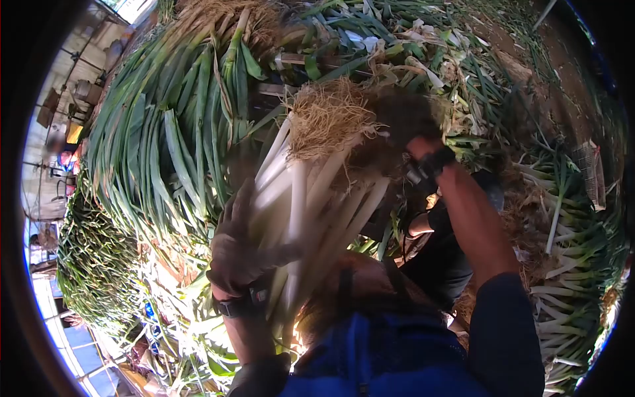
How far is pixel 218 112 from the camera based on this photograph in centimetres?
47.7

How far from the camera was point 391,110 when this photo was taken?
26.9cm

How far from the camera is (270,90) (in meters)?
0.588

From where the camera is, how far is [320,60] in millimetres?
583

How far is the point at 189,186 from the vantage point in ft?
1.509

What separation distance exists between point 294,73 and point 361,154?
679 mm

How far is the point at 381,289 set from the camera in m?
0.386

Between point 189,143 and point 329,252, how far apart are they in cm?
48.4

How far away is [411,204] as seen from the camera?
0.727m

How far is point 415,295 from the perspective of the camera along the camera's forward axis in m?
0.376

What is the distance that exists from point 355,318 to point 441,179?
0.228 m

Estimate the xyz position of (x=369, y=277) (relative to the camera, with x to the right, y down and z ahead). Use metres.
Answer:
(0.091, 0.181, 0.450)

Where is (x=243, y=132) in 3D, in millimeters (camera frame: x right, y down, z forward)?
(-269, -211, 556)

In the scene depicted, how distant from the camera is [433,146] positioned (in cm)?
25.3

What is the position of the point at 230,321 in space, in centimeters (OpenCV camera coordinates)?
(-15.2, 18.1, 23.9)
